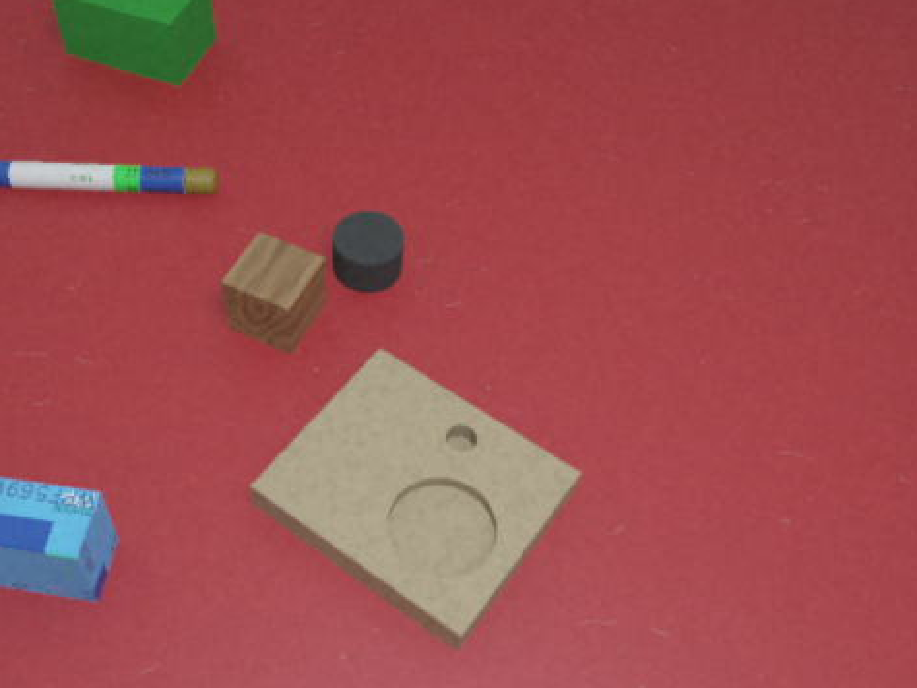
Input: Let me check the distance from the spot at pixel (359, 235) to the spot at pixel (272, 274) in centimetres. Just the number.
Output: 4
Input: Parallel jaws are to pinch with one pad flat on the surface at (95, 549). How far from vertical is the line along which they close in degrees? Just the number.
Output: 90
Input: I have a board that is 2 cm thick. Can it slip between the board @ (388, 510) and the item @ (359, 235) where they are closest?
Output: Yep
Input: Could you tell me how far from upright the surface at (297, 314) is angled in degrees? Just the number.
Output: 0
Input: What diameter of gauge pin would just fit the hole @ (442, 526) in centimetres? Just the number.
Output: 4
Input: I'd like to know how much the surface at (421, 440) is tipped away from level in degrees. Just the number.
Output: 0
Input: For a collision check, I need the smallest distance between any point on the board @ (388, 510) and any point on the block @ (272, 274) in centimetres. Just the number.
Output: 3
